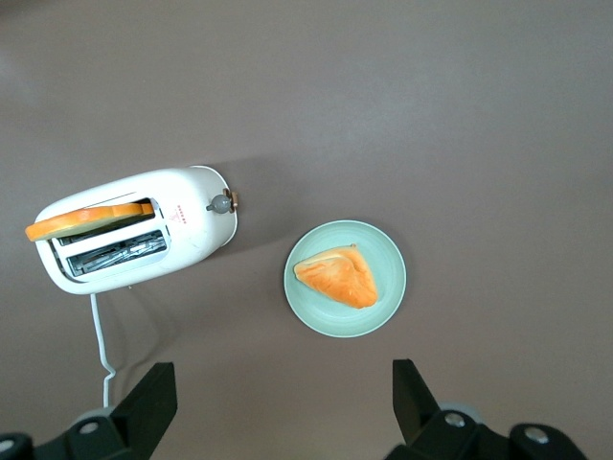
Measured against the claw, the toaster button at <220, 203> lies left.
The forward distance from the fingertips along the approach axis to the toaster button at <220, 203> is 0.317 meters.
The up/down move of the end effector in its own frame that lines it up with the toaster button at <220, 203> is 0.047 meters up.
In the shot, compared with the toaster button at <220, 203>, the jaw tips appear lower.
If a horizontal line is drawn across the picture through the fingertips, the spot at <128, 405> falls below it.
